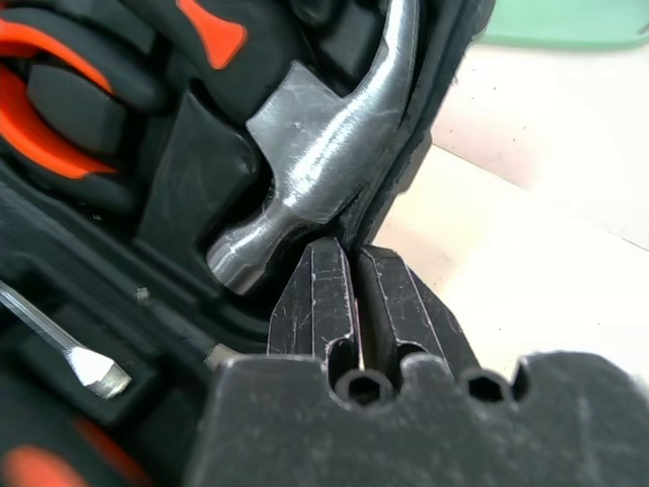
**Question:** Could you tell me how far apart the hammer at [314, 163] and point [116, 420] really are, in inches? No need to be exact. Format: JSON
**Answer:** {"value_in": 4}

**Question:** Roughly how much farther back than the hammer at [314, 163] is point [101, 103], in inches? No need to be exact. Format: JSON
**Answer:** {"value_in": 1}

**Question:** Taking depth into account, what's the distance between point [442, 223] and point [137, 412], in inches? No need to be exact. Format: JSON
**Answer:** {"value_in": 5}

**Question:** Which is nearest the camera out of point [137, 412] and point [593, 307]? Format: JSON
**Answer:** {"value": "point [137, 412]"}

